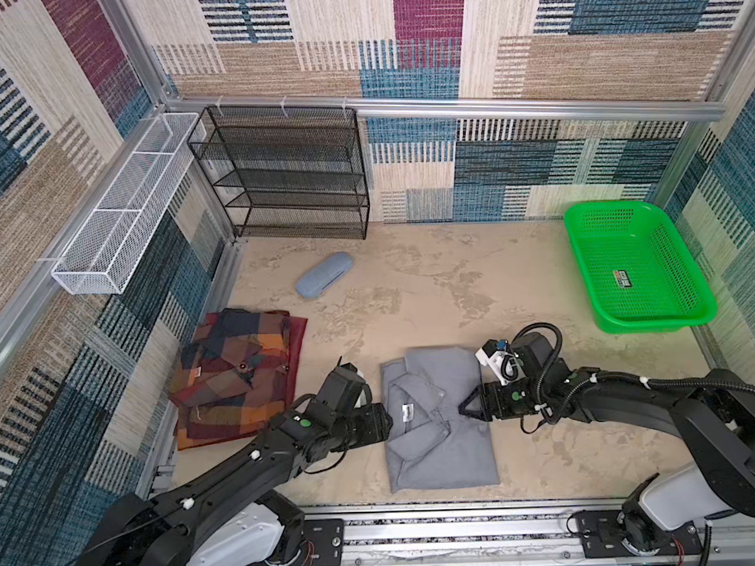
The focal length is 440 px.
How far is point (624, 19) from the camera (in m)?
0.86
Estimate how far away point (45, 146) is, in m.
0.66
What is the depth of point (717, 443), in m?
0.45
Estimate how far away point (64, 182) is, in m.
0.70
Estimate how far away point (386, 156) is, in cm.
110.7
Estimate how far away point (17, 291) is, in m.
0.61
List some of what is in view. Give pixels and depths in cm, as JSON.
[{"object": "black wire mesh shelf", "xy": [277, 172], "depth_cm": 113.1}, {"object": "green plastic basket", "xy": [637, 274], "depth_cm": 111.8}, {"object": "multicolour patchwork folded shirt", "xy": [201, 361], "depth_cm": 91.9}, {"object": "blue fabric glasses case", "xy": [335, 266], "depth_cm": 111.3}, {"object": "white wire mesh basket", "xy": [108, 245], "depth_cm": 73.0}]
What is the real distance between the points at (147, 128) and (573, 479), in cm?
107.6
